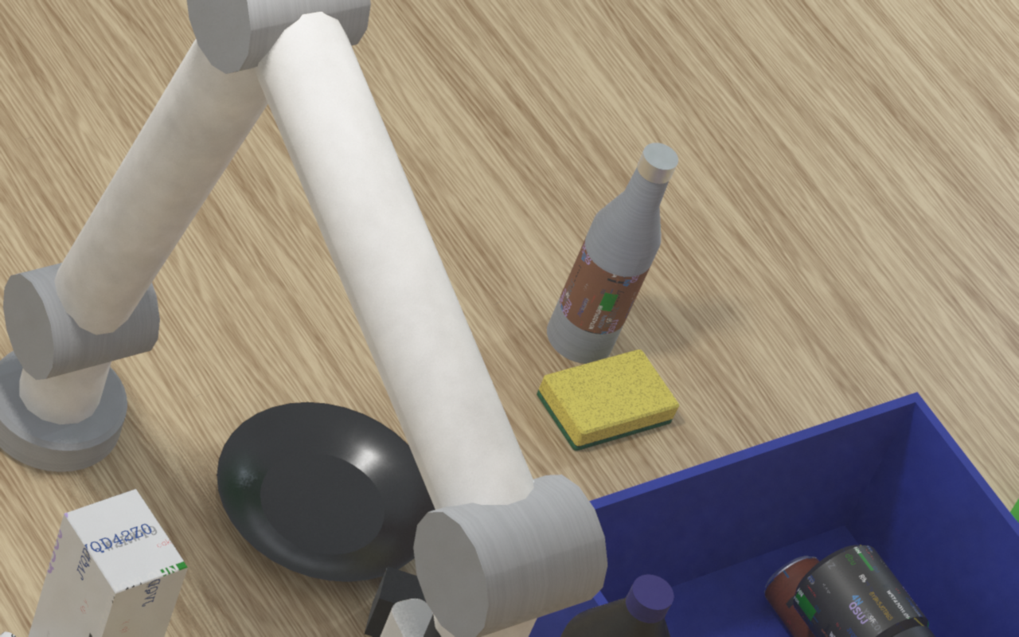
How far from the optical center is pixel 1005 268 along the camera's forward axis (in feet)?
10.070

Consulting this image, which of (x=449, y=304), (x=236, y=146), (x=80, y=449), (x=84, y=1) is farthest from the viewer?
(x=84, y=1)

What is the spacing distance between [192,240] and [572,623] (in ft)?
2.080

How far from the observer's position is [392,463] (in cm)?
269.0

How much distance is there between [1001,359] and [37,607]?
0.988 m

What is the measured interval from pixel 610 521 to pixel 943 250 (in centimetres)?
65.4

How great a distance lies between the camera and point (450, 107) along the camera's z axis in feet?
9.860

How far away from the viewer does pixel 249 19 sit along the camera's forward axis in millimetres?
2115

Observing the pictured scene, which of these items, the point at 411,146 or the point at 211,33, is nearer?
the point at 211,33

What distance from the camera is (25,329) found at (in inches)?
99.42

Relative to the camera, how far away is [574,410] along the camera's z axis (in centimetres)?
276.6

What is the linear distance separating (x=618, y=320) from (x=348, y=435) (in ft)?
0.876

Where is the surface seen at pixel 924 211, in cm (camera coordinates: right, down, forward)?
(38.9, -10.0, 309.0)

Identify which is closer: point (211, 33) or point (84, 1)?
point (211, 33)

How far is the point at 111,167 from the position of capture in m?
2.838

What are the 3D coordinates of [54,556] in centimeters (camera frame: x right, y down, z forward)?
(-32.8, 17.2, 237.9)

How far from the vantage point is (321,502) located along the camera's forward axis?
265.5cm

